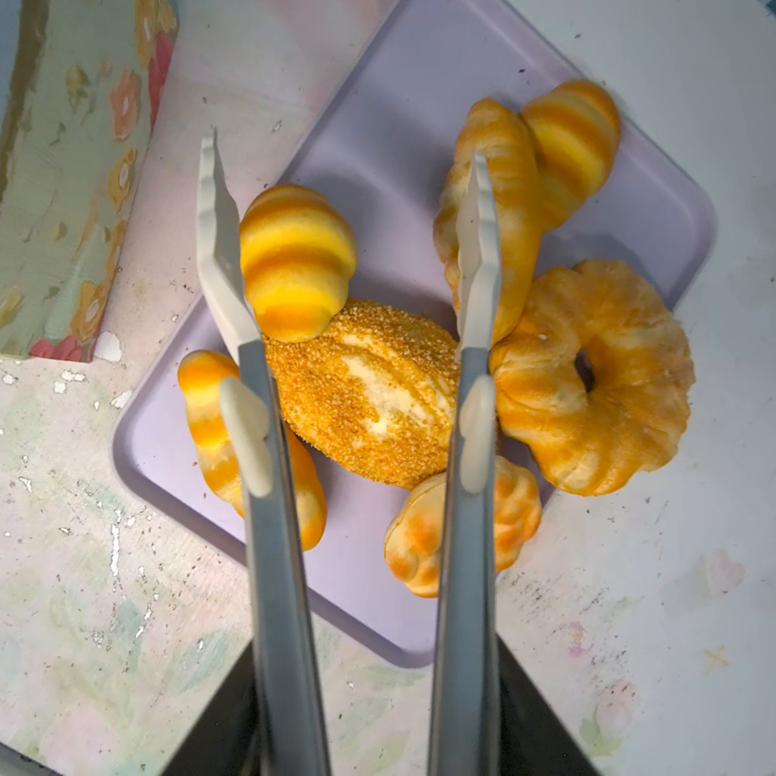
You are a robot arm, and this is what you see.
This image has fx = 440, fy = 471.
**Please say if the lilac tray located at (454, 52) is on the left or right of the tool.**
right

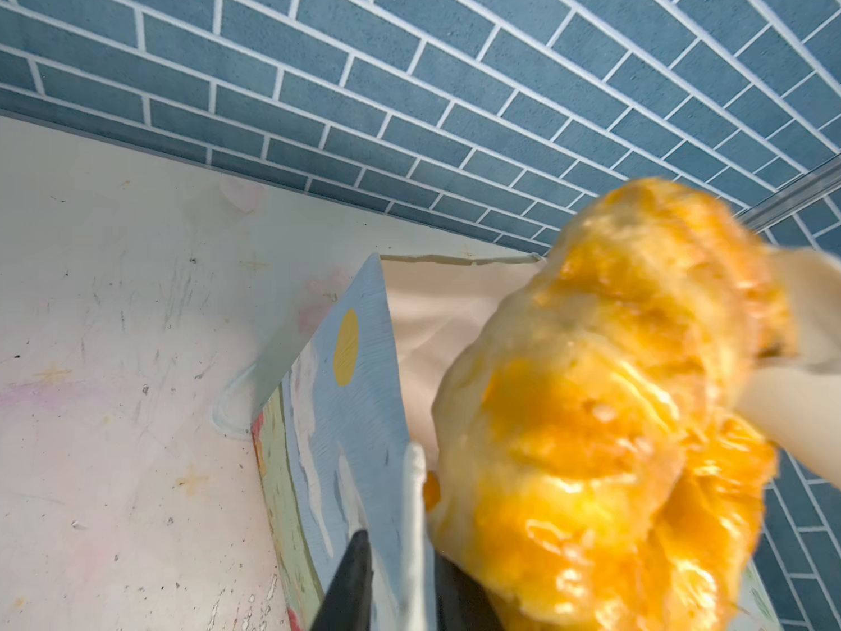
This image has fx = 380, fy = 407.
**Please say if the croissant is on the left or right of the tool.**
right

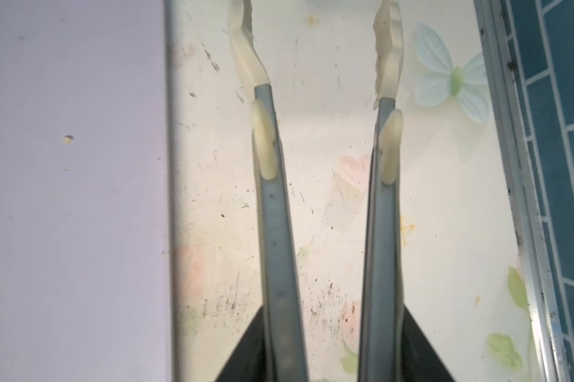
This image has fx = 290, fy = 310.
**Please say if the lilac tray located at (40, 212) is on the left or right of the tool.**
left

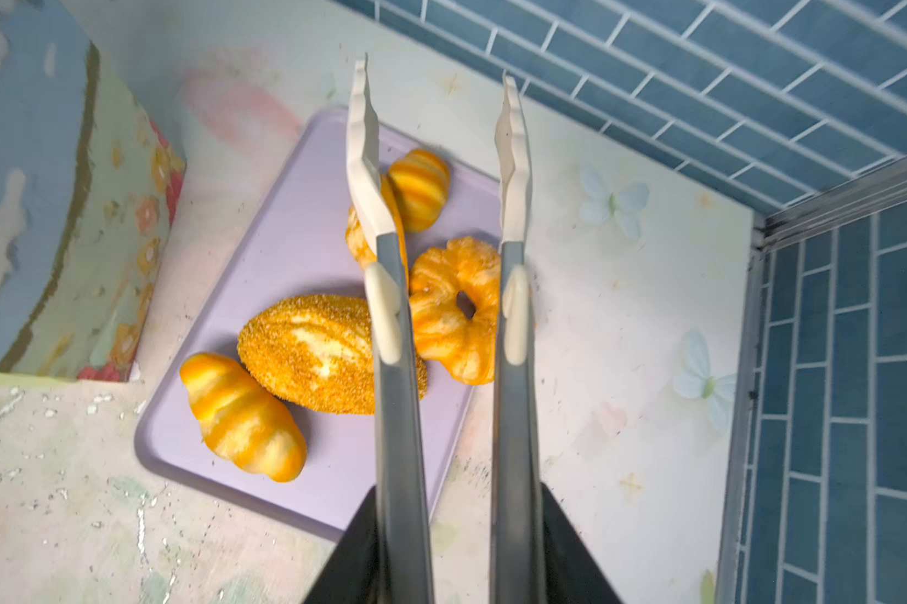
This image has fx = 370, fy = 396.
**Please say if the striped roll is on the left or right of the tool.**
left

